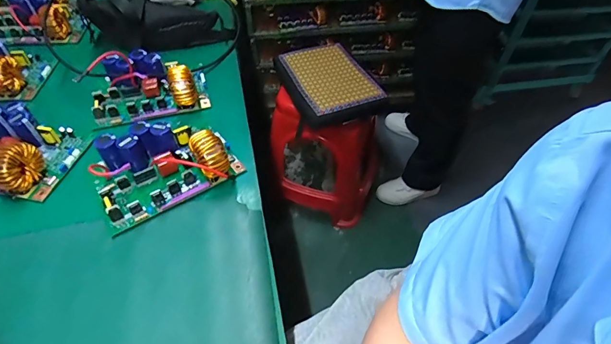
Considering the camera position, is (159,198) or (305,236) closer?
(159,198)

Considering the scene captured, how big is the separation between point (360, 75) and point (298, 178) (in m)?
0.512

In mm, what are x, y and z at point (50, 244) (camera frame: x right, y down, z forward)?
(-322, 91, 456)

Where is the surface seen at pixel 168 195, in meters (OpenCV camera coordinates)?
(-0.187, 0.033, 0.494)

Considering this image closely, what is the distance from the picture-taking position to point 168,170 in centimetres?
51.8

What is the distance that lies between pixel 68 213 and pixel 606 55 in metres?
2.169

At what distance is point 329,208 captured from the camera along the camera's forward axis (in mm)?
1225

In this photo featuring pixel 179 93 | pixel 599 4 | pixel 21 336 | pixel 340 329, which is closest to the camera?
pixel 21 336

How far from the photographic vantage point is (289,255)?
1.229 m

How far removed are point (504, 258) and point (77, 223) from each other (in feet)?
1.621

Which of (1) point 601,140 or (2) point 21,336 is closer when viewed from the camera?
(1) point 601,140

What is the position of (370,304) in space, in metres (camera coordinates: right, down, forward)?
(0.089, 0.181, 0.492)

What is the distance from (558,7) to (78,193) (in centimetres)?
173.5

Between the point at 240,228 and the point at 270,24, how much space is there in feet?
3.706

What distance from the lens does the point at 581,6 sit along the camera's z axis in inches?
57.42

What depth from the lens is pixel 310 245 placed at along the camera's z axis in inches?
50.17

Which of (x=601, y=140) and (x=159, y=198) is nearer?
(x=601, y=140)

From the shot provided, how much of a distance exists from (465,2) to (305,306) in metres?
0.917

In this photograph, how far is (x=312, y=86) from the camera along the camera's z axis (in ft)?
3.340

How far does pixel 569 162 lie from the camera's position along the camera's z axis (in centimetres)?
19.3

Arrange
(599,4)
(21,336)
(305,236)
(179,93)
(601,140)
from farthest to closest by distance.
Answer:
(599,4), (305,236), (179,93), (21,336), (601,140)

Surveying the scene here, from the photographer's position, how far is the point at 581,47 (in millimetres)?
1593

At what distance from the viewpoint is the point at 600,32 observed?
1.572 m
